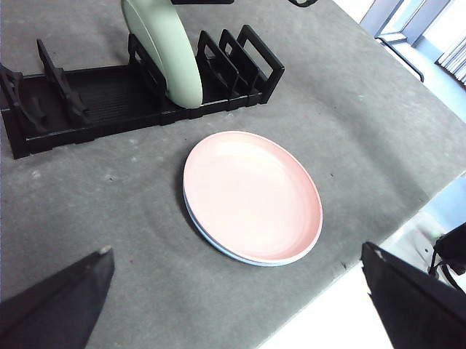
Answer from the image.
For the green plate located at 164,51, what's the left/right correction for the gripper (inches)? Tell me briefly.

About 3.4 inches left.

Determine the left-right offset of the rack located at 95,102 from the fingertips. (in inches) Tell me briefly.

For the rack: 8.0 inches left.

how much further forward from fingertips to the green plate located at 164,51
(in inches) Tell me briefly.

Close to 11.7 inches.

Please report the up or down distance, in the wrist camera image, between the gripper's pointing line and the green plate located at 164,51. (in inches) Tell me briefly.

2.8 inches up in the wrist view.

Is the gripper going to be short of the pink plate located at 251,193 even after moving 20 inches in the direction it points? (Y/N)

N

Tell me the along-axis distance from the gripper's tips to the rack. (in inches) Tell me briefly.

Around 14.5 inches to go.

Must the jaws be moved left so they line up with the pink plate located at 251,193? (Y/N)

N

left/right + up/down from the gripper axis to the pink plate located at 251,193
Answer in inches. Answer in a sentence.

You'd move 0.7 inches right and 4.6 inches down.

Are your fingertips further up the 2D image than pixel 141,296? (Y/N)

Y.

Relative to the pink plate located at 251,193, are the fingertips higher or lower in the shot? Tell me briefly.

The fingertips are lower in the shot.

